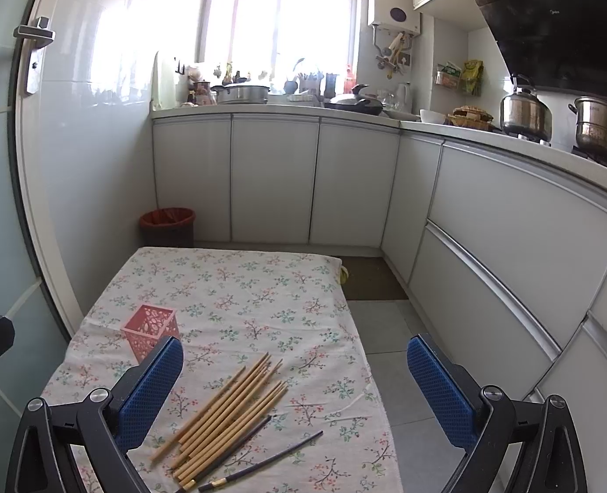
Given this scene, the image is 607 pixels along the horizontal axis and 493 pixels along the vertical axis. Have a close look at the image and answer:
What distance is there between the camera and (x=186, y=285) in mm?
622

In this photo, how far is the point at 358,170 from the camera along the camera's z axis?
125.2 cm

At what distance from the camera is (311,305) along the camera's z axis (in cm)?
60.2

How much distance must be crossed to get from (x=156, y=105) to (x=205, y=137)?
12.09 inches

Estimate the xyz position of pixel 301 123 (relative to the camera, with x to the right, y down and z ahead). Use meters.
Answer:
(-0.007, -0.555, 1.132)

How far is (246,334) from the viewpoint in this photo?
1.661 ft

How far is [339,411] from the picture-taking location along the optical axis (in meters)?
0.362

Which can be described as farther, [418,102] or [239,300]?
[418,102]

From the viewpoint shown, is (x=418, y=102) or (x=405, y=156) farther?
(x=418, y=102)

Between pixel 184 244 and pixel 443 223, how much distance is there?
1.033m

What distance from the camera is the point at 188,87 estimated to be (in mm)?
1383

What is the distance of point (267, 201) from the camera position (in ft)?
4.214

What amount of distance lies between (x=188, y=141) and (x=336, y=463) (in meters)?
1.284

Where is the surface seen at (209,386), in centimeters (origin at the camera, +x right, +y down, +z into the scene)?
(-15.5, 22.9, 38.3)

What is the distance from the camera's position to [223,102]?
1078 millimetres

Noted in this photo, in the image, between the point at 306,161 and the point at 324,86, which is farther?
the point at 324,86

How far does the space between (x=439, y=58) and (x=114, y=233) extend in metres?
1.911
